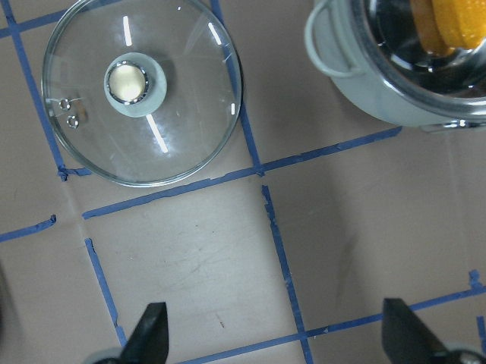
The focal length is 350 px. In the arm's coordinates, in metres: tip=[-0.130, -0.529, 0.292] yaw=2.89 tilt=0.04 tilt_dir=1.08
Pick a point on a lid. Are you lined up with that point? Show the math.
Lid: at (182, 98)
Where the gripper would land: (257, 194)
Error right in the image ≈ -0.091 m
Error up in the image ≈ 0.120 m
Image right, in the arm's axes = (cos(yaw), sin(yaw)) = (cos(2.89), sin(2.89)) = (-0.969, 0.249)
Image up, in the arm's axes = (-sin(yaw), cos(yaw)) = (-0.249, -0.969)
Move = error right × image right + error up × image up = -0.091 × (-0.969, 0.249) + 0.120 × (-0.249, -0.969) = (0.058, -0.139) m
Target = tip + move = (-0.130, -0.529) + (0.058, -0.139) = (-0.072, -0.668) m
Distance to move = √(0.058² + (-0.139)²) = 0.151 m
Lined up (within 0.02 m)? 0.151 ≥ 0.02, so no
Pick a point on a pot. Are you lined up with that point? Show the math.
Pot: at (357, 91)
Where the gripper would land: (257, 194)
Error right in the image ≈ 0.097 m
Error up in the image ≈ 0.119 m
Image right, in the arm's axes = (cos(yaw), sin(yaw)) = (cos(2.89), sin(2.89)) = (-0.969, 0.249)
Image up, in the arm's axes = (-sin(yaw), cos(yaw)) = (-0.249, -0.969)
Move = error right × image right + error up × image up = 0.097 × (-0.969, 0.249) + 0.119 × (-0.249, -0.969) = (-0.124, -0.091) m
Target = tip + move = (-0.130, -0.529) + (-0.124, -0.091) = (-0.254, -0.620) m
Distance to move = √((-0.124)² + (-0.091)²) = 0.154 m
Lined up (within 0.02 m)? 0.154 ≥ 0.02, so no
